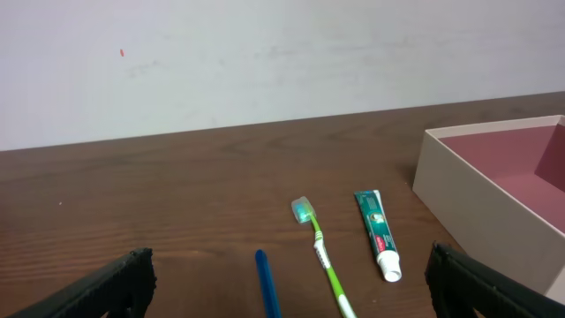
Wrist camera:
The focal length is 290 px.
gap fingertips the small toothpaste tube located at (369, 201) = 28.3 cm.
gap fingertips the green toothbrush = 26.4 cm.
